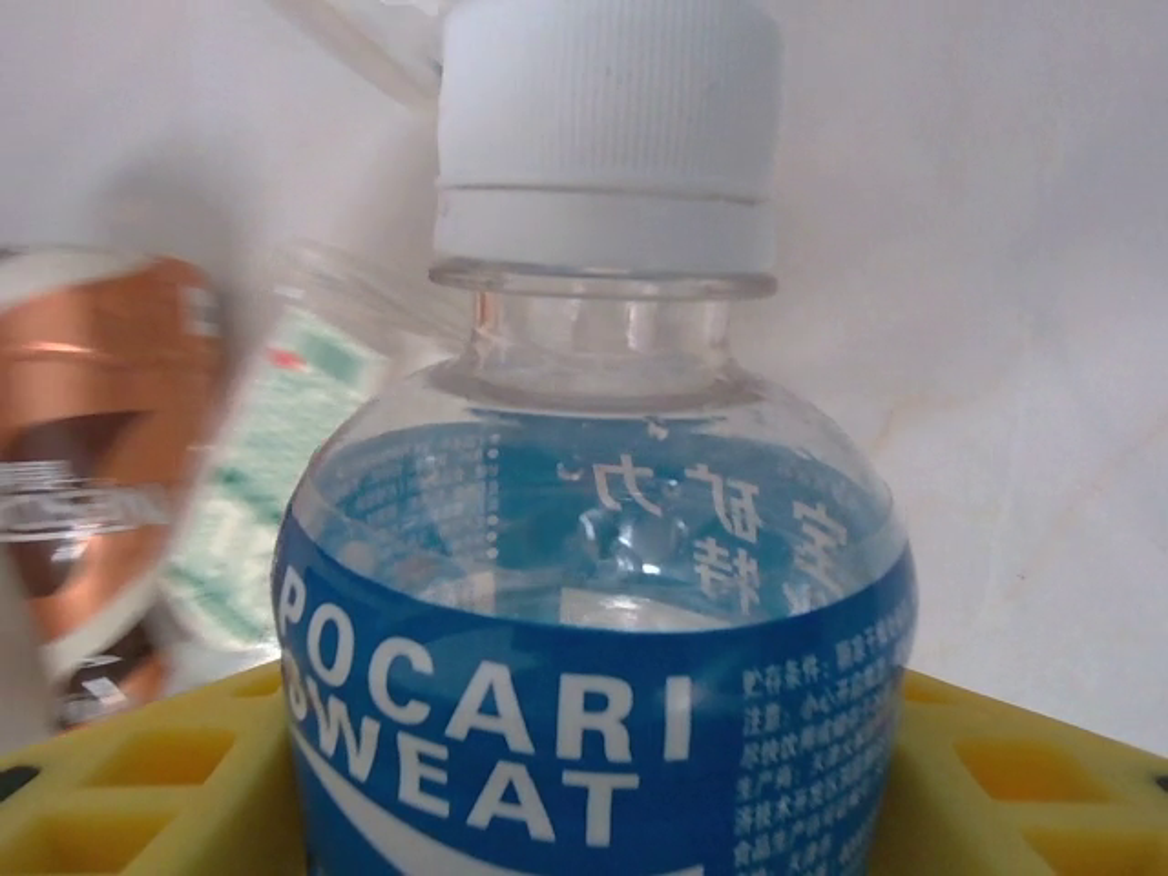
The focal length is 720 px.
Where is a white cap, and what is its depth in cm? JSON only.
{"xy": [610, 126], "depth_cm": 6.2}
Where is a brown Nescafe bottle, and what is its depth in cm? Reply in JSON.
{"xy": [112, 347], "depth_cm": 18.5}
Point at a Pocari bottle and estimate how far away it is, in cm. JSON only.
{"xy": [594, 592], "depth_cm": 5.5}
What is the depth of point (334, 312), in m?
0.151
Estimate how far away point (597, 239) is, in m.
0.064
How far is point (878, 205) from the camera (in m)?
0.175
